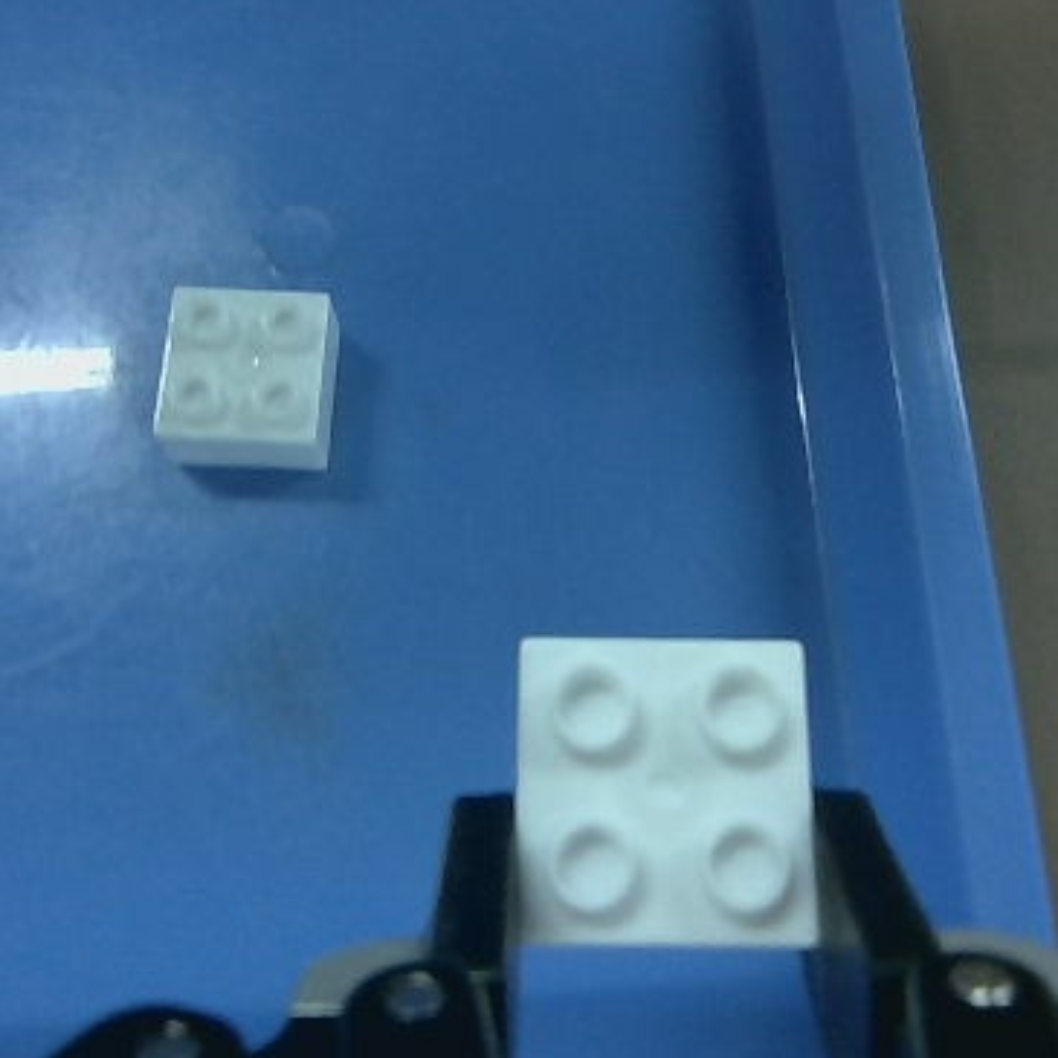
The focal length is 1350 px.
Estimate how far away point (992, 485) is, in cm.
28.8
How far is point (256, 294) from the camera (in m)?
0.274
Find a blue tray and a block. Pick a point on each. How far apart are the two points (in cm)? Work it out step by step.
Blue tray: pixel (468, 15), depth ≈ 32.2 cm
Block: pixel (659, 752), depth ≈ 15.0 cm
Gap in the image plane ≈ 13.4 cm
Depth gap = 32.2 - 15.0 = 17.2 cm
Straight-line distance = √(gap in the image plane² + depth gap²) = √(13.4² + 17.2²) = 21.8 cm
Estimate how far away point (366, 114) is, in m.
0.312
